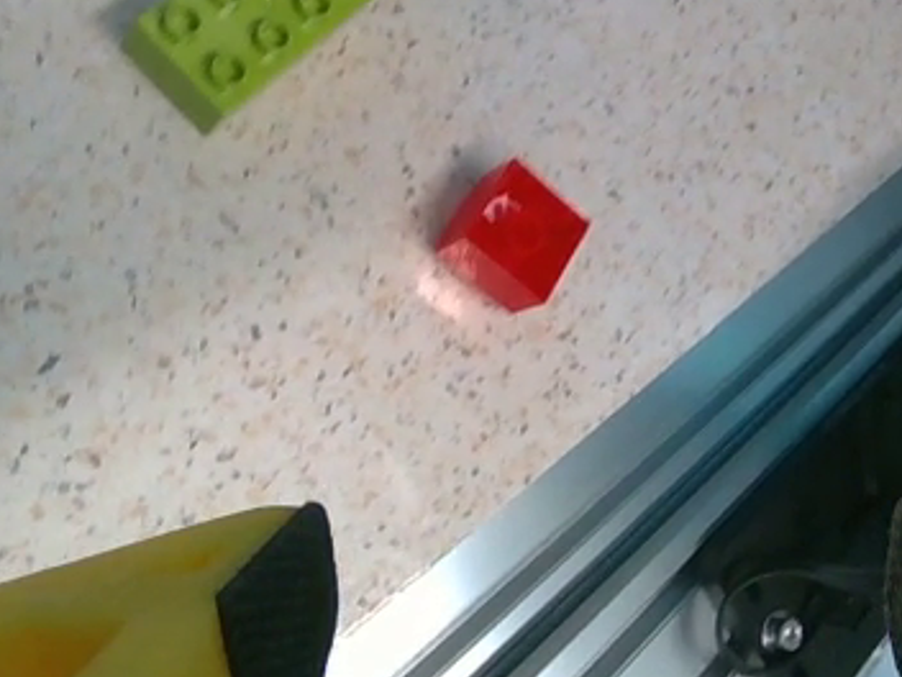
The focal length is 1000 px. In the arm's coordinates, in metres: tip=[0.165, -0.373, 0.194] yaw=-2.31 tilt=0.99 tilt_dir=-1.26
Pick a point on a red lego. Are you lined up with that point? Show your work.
Red lego: at (513, 234)
Spot straight below the gripper: (148, 547)
Offset right in the picture: about 0.080 m
Offset up in the picture: about 0.085 m
Picture right, in the arm's axes = (cos(yaw), sin(yaw)) = (cos(-2.31), sin(-2.31)) = (-0.674, -0.739)
Picture up, in the arm's axes = (-sin(yaw), cos(yaw)) = (0.739, -0.674)
Move = offset right * picture right + offset up * picture up = 0.080 * (-0.674, -0.739) + 0.085 * (0.739, -0.674) = (0.009, -0.116) m
Goal = tip + move = (0.165, -0.373) + (0.009, -0.116) = (0.174, -0.489) m
Length of the move = sqrt(0.009^2 + (-0.116)^2) = 0.116 m
Lined up (within 0.02 m)? 0.116 >= 0.02, so no
